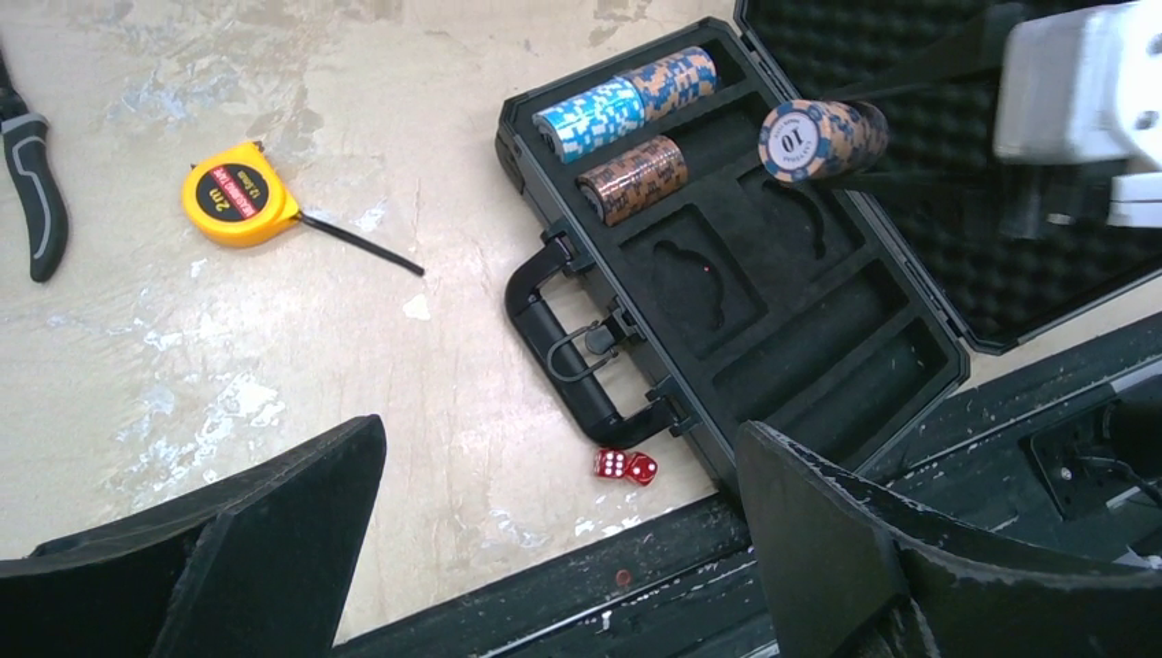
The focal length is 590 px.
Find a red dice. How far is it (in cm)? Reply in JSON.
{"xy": [618, 465], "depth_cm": 37.9}
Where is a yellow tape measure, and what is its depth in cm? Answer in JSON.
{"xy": [240, 204], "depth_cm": 35.9}
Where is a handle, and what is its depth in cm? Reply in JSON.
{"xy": [45, 247], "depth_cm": 33.4}
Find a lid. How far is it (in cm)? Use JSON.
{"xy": [1010, 287], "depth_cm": 42.5}
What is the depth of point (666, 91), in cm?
40.5
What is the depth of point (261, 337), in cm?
36.1
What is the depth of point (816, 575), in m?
0.096
